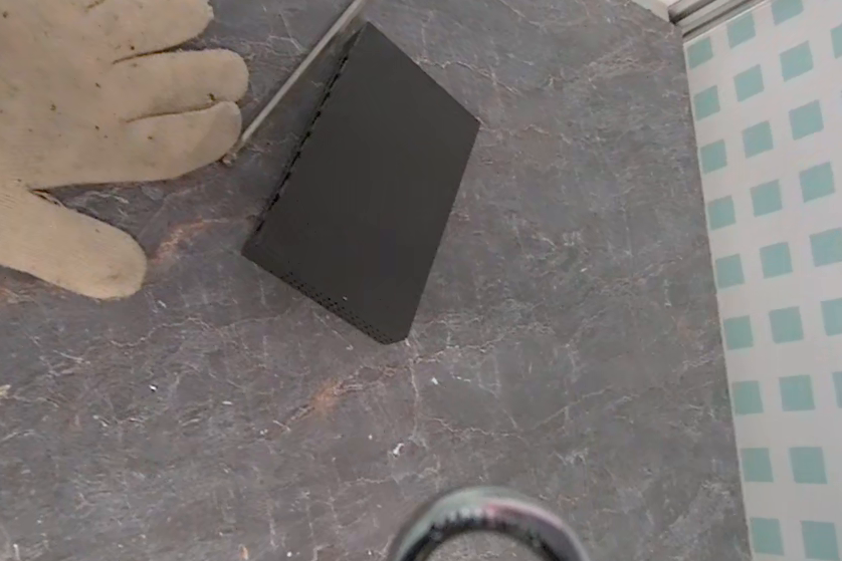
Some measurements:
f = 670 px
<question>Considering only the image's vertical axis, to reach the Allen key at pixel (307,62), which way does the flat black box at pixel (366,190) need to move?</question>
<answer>Up</answer>
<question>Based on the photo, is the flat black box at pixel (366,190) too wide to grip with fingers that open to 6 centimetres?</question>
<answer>Yep</answer>
